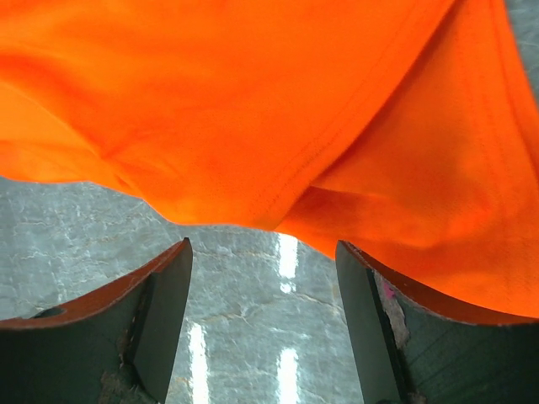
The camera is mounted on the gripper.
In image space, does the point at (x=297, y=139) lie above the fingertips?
yes
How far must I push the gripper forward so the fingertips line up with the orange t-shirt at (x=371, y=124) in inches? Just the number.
2.4
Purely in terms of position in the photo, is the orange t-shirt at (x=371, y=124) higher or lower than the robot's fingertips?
higher
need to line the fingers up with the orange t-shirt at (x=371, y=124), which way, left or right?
right
